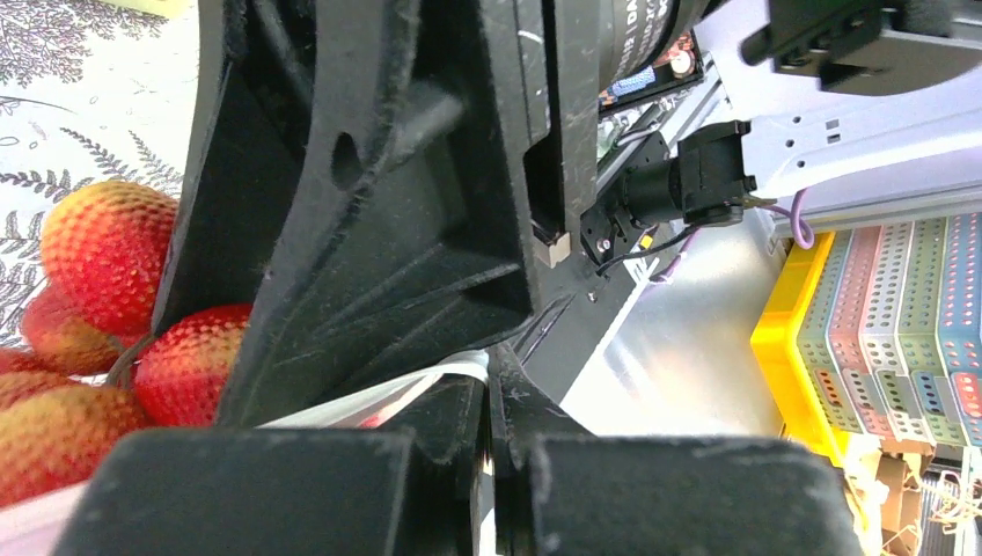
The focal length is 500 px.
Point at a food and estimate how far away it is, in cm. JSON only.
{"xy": [110, 222], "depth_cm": 11.9}
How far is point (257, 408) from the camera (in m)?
0.10
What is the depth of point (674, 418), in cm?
57.4
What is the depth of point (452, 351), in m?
0.12
